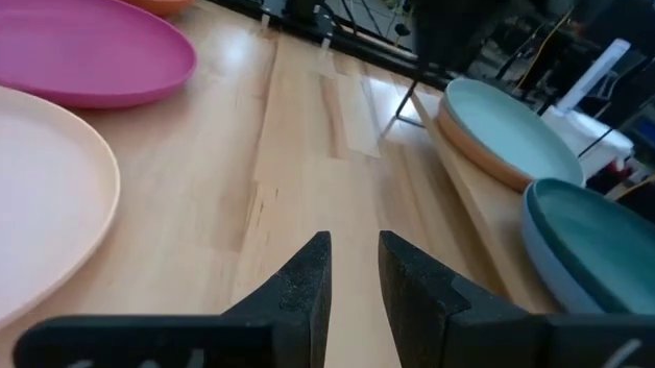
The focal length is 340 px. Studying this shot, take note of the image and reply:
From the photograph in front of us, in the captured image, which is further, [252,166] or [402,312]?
[252,166]

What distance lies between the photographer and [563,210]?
28.7 cm

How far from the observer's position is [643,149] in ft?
10.760

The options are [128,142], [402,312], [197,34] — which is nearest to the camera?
[402,312]

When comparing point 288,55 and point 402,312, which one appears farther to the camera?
point 288,55

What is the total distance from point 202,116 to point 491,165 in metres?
0.276

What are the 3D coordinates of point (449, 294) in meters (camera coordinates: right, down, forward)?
(0.024, 0.022, 0.067)

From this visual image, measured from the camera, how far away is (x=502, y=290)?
0.290 meters

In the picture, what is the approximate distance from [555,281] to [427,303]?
7.43 inches

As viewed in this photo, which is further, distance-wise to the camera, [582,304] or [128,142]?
[128,142]

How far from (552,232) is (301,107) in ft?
0.900

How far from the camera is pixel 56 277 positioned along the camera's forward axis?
151 millimetres

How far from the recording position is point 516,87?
146.38 inches

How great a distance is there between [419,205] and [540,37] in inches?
160.54

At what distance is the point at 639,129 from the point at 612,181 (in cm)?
148.0

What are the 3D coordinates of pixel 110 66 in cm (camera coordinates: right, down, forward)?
(-19.6, -10.6, 30.3)

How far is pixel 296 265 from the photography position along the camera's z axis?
3.08 inches

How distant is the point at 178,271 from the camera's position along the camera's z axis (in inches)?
7.55

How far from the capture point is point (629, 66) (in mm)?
3466

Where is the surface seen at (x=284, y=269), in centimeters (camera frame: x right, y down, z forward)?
(-1.0, 1.9, 7.6)

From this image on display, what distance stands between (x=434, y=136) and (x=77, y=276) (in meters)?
0.328

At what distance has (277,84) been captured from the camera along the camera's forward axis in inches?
16.12

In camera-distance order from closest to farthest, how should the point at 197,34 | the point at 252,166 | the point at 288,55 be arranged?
the point at 252,166, the point at 197,34, the point at 288,55
